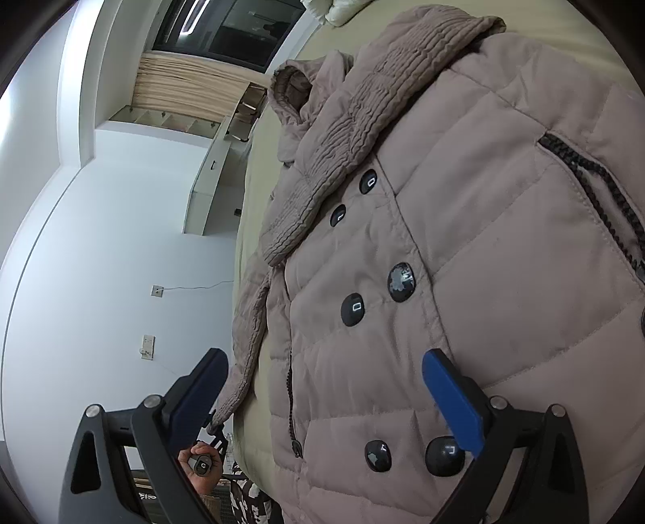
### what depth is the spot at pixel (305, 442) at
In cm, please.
Around 20.8 cm

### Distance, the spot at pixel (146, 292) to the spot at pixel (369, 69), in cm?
Around 177.5 cm

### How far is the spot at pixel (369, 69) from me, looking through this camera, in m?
Around 0.201 m

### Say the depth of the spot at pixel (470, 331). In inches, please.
Around 4.1 in

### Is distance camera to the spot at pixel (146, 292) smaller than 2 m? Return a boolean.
True

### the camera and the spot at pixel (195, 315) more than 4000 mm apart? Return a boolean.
False

